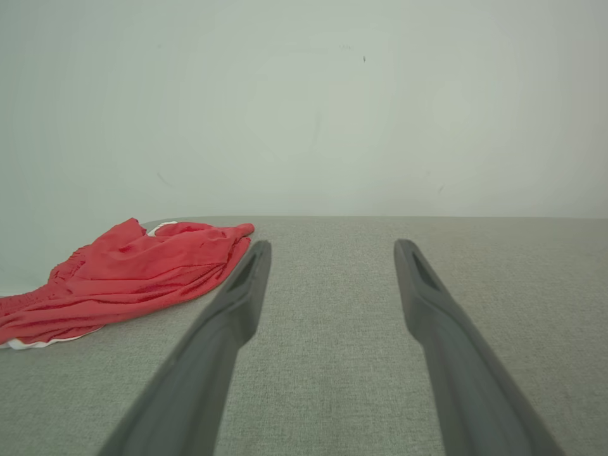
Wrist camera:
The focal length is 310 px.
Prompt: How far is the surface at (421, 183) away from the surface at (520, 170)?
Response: 8.5 inches

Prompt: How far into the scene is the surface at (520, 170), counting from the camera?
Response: 24.3 inches

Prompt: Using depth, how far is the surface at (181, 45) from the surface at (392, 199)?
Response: 19.3 inches

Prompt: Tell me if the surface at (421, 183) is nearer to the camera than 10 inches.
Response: No

